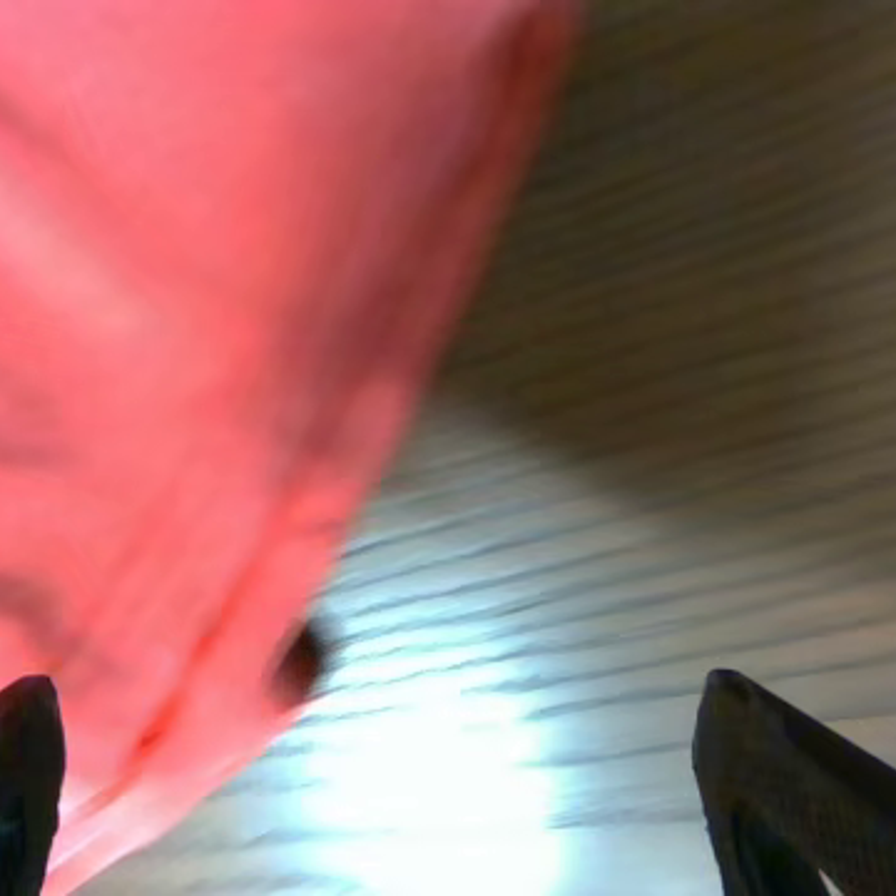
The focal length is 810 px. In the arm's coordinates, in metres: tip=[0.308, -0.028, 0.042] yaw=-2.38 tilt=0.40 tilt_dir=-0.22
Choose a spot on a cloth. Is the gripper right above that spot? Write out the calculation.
Cloth: at (36, 252)
Where the gripper would land: (444, 605)
Gap right in the image ≈ -0.077 m
Gap up in the image ≈ 0.065 m
Image right, in the arm's axes = (cos(yaw), sin(yaw)) = (cos(-2.38), sin(-2.38)) = (-0.724, -0.690)
Image up, in the arm's axes = (-sin(yaw), cos(yaw)) = (0.690, -0.724)
Move = gap right * image right + gap up * image up = -0.077 * (-0.724, -0.690) + 0.065 * (0.690, -0.724) = (0.101, 0.006) m
New position = tip + move = (0.308, -0.028) + (0.101, 0.006) = (0.409, -0.022) m
Length of the move = sqrt(0.101^2 + 0.006^2) = 0.101 m
Lined up (within 0.02 m)? 0.101 >= 0.02, so no
